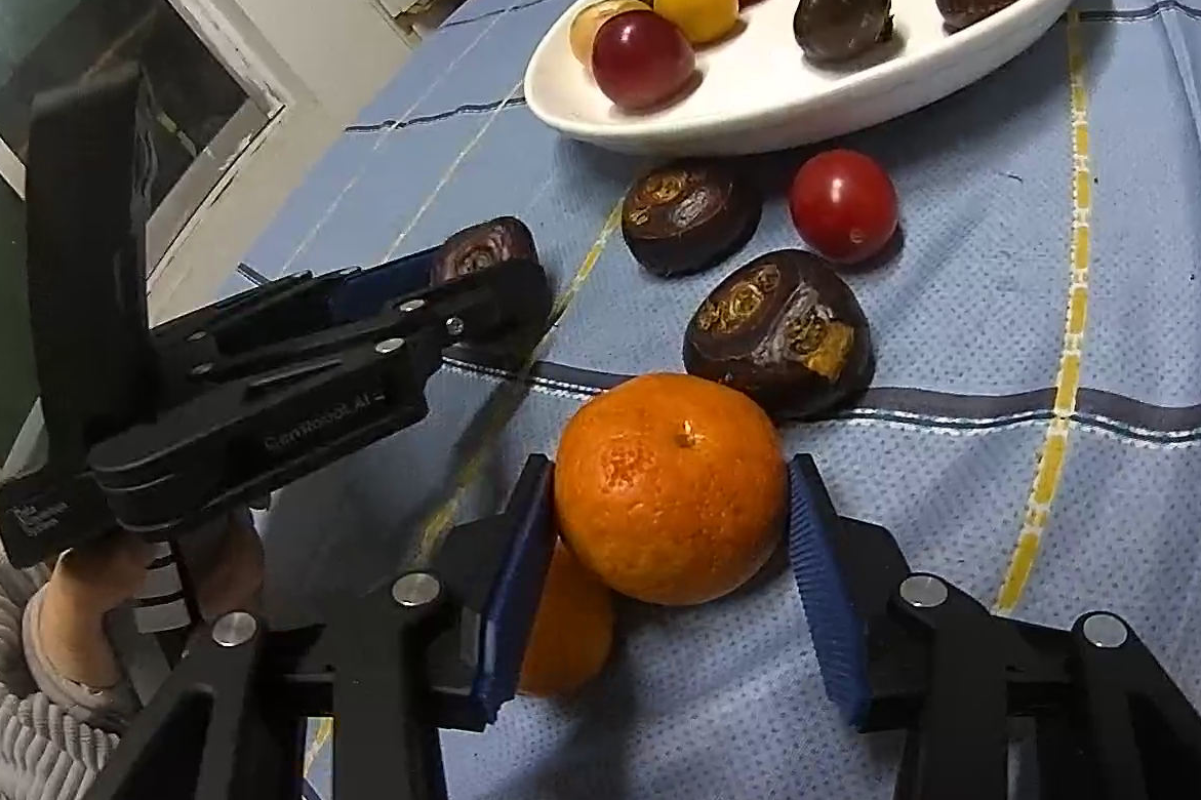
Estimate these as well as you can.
Operator: If a person described the red fruit at pixel <643, 64> as being to the left of the tomato at pixel <842, 198> here, did they get it right?
A) no
B) yes
Robot: B) yes
Operator: Counting objects from the left edge of the photo, would the red fruit at pixel <643, 64> be counted before the tomato at pixel <842, 198>?
A) yes
B) no
Robot: A) yes
Operator: Pulling the plate at pixel <797, 105> toward the side edge of the photo it's farthest from: right or left?
A) left
B) right
Robot: A) left
Operator: Sweeping a ruler's edge top-to-bottom across the picture, which object does it meet first, the red fruit at pixel <643, 64> or the tomato at pixel <842, 198>?
A) the tomato
B) the red fruit
Robot: B) the red fruit
